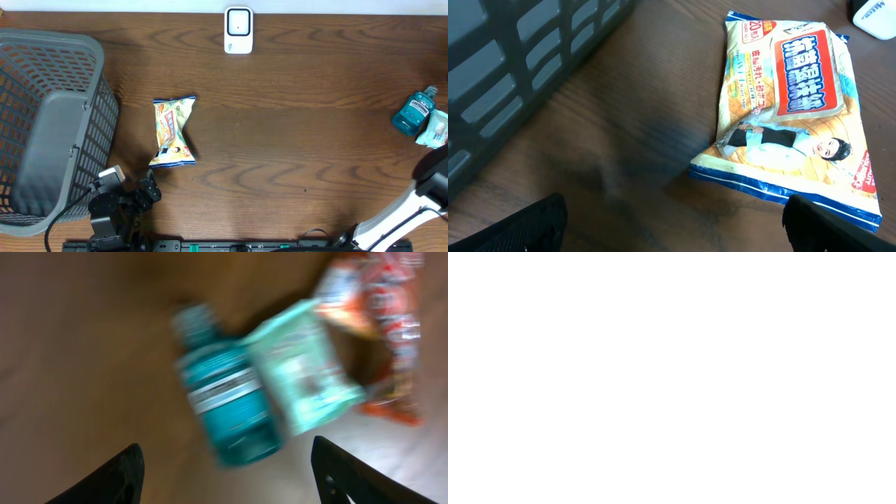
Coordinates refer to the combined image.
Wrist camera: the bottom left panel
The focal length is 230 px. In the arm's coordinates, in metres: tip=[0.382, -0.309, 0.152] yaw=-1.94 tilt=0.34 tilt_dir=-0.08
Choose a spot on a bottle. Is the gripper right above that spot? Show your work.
Bottle: pixel (227, 403)
Where the gripper would land: (235, 397)
Error right in the image: about -0.008 m
Error up in the image: about -0.006 m
Image right, in the arm's axes = (cos(yaw), sin(yaw)) = (cos(-1.94), sin(-1.94)) = (-0.361, -0.933)
Image up, in the arm's axes = (-sin(yaw), cos(yaw)) = (0.933, -0.361)
Move = error right * image right + error up * image up = -0.008 * (-0.361, -0.933) + (-0.006) * (0.933, -0.361) = (-0.003, 0.010) m
Goal = tip + move = (0.382, -0.309) + (-0.003, 0.010) = (0.379, -0.299) m
Distance to move = sqrt((-0.003)^2 + 0.010^2) = 0.010 m
Lined up (within 0.02 m)? 0.010 < 0.02, so yes
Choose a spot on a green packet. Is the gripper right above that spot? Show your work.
Green packet: pixel (304, 378)
Where the gripper would land: (235, 397)
Error right in the image: about 0.067 m
Error up in the image: about 0.021 m
Image right, in the arm's axes = (cos(yaw), sin(yaw)) = (cos(-1.94), sin(-1.94)) = (-0.361, -0.933)
Image up, in the arm's axes = (-sin(yaw), cos(yaw)) = (0.933, -0.361)
Move = error right * image right + error up * image up = 0.067 * (-0.361, -0.933) + 0.021 * (0.933, -0.361) = (-0.005, -0.070) m
Goal = tip + move = (0.382, -0.309) + (-0.005, -0.070) = (0.377, -0.379) m
Distance to move = sqrt((-0.005)^2 + (-0.070)^2) = 0.070 m
Lined up (within 0.02 m)? 0.070 >= 0.02, so no
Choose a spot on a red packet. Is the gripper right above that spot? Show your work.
Red packet: pixel (381, 329)
Where the gripper would land: (235, 397)
Error right in the image: about 0.145 m
Error up in the image: about 0.070 m
Image right, in the arm's axes = (cos(yaw), sin(yaw)) = (cos(-1.94), sin(-1.94)) = (-0.361, -0.933)
Image up, in the arm's axes = (-sin(yaw), cos(yaw)) = (0.933, -0.361)
Move = error right * image right + error up * image up = 0.145 * (-0.361, -0.933) + 0.070 * (0.933, -0.361) = (0.013, -0.161) m
Goal = tip + move = (0.382, -0.309) + (0.013, -0.161) = (0.395, -0.470) m
Distance to move = sqrt(0.013^2 + (-0.161)^2) = 0.162 m
Lined up (within 0.02 m)? 0.162 >= 0.02, so no
